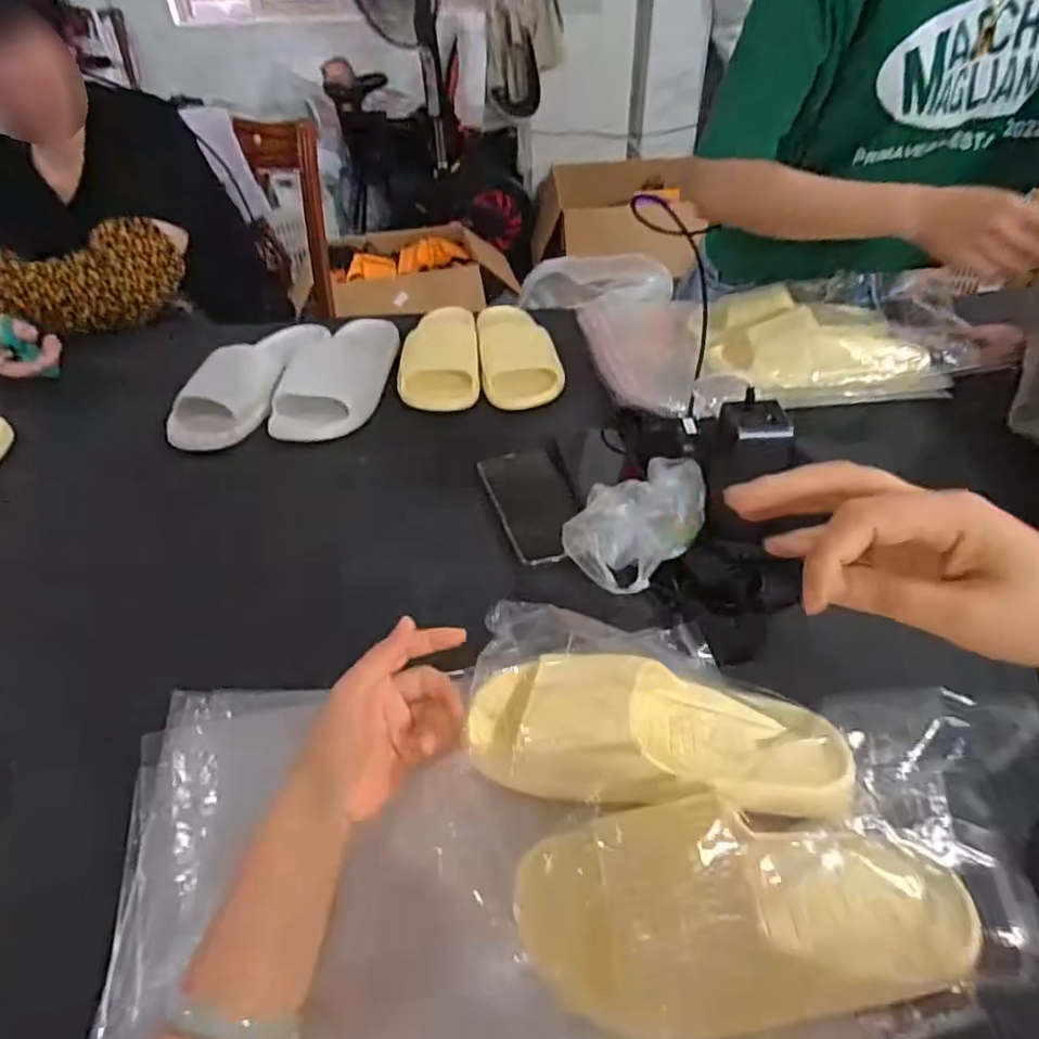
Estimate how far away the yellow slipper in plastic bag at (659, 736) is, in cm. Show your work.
Edge pixels: (467, 721), (849, 749)
Actual span across the line of sight ≈ 22.9 cm
Span in pixels = √((849 - 467)² + (749 - 721)²) = 383 px
Focal length ≈ 650 px
Distance from the camera = focal length · actual span / span in pixels = 650 · 22.9 / 383 = 38.9 cm
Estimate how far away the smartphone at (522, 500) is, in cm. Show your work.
Edge pixels: (511, 453), (562, 560)
Actual span across the line of sight ≈ 11.6 cm
Span in pixels = √((562 - 511)² + (560 - 453)²) = 119 px
Distance from the camera = focal length · actual span / span in pixels = 650 · 11.6 / 119 = 63.4 cm
